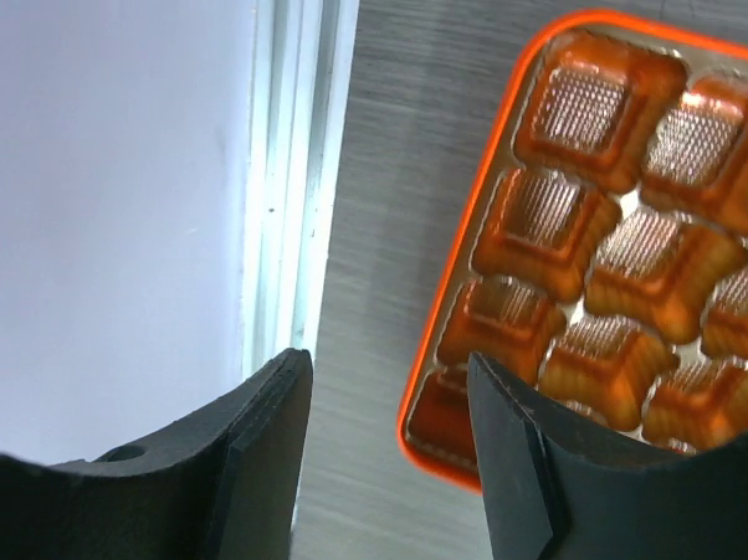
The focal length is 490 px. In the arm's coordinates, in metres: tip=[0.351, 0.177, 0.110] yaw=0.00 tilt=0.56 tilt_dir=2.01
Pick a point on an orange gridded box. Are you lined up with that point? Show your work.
Orange gridded box: pixel (478, 224)
Spot straight below the gripper: (442, 266)
Gap right in the picture ≈ 0.021 m
Gap up in the picture ≈ 0.033 m
Picture right, in the arm's axes = (cos(yaw), sin(yaw)) = (cos(0.00), sin(0.00)) = (1.000, 0.000)
Picture up, in the arm's axes = (-sin(yaw), cos(yaw)) = (0.000, 1.000)
Move = gap right * picture right + gap up * picture up = 0.021 * (1.000, 0.000) + 0.033 * (0.000, 1.000) = (0.021, 0.033) m
Goal = tip + move = (0.351, 0.177) + (0.021, 0.033) = (0.372, 0.210) m
Distance to move = sqrt(0.021^2 + 0.033^2) = 0.039 m
Lined up (within 0.02 m)? 0.039 >= 0.02, so no
